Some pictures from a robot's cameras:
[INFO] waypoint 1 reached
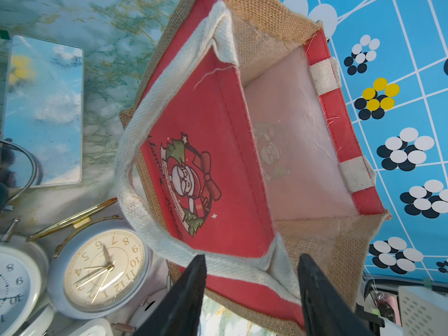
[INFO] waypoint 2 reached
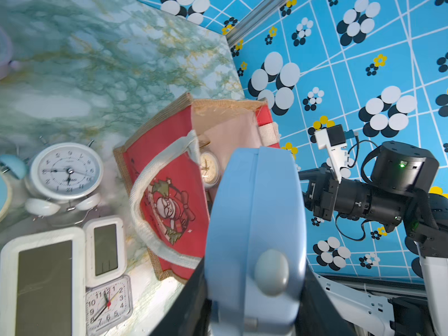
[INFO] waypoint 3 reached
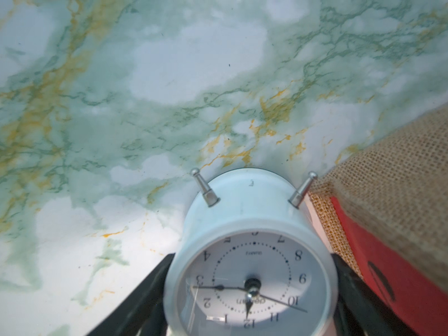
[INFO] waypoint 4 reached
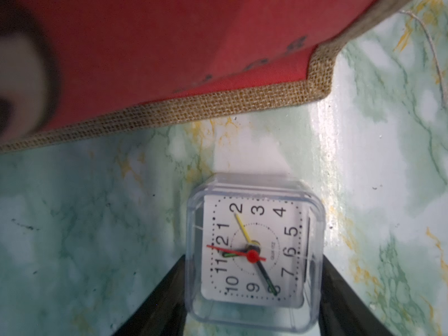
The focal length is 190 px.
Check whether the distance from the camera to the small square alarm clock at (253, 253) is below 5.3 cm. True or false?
False.

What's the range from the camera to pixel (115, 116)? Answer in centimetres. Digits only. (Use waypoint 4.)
10.3

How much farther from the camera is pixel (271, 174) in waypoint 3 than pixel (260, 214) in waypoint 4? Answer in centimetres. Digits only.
3.3

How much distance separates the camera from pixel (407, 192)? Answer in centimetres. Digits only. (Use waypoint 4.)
9.9

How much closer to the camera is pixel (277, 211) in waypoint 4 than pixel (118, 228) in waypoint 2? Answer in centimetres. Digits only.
25.5

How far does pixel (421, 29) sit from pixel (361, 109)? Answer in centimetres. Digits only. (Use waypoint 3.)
6.1

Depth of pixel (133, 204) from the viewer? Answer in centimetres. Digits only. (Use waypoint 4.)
11.3

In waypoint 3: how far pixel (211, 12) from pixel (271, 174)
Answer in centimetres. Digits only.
9.6

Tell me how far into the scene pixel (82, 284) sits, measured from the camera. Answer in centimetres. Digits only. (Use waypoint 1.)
20.0

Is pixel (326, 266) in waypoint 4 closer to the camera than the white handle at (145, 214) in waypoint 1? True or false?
True.

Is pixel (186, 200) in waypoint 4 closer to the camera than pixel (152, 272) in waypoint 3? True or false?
False.

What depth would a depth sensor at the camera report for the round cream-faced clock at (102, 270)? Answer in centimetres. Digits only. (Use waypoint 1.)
21.0

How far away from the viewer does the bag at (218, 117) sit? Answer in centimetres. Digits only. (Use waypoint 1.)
14.0

